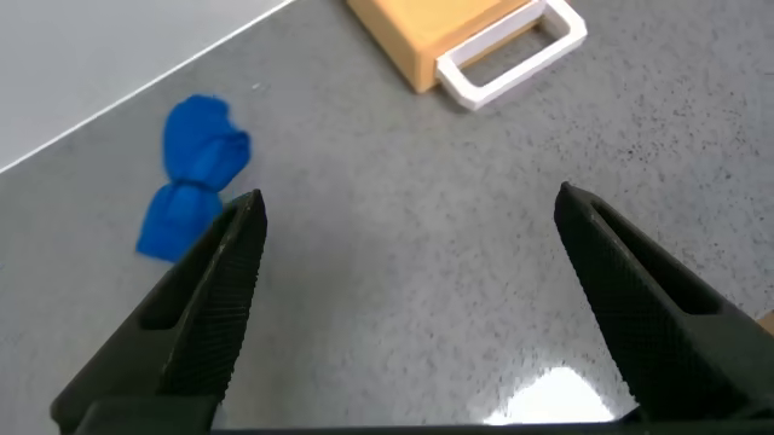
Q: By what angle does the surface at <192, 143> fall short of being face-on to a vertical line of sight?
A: 24 deg.
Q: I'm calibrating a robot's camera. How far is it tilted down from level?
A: 73 deg.
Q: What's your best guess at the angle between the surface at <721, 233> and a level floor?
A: 0 deg.
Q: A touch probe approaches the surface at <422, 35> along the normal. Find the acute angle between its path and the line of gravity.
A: 12 deg.
